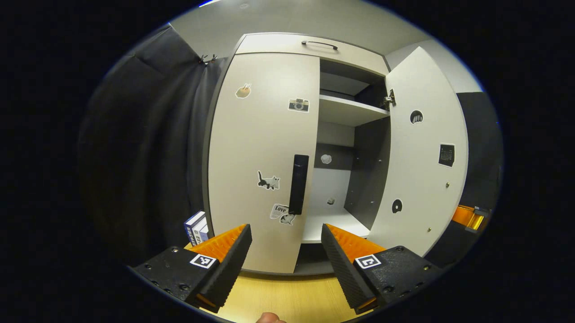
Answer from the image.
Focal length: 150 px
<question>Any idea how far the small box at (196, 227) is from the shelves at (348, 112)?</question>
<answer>74.1 centimeters</answer>
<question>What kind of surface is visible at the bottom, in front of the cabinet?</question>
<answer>It is a pale, yellowish wood-like surface.</answer>
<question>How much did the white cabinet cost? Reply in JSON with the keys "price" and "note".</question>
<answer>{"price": null, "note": "The photo can't show what the cabinet cost."}</answer>
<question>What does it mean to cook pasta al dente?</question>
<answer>Cooked through but still firm</answer>
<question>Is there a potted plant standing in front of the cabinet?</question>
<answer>No, there isn't one.</answer>
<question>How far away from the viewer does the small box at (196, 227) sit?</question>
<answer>43.7 centimeters</answer>
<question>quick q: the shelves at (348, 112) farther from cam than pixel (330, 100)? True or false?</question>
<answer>true</answer>
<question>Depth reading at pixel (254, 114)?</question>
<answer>30.8 centimeters</answer>
